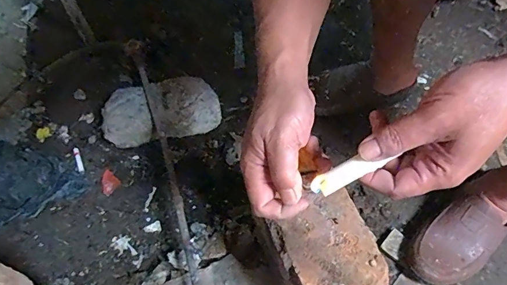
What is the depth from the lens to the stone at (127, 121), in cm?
74.5
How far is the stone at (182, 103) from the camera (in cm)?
75.4
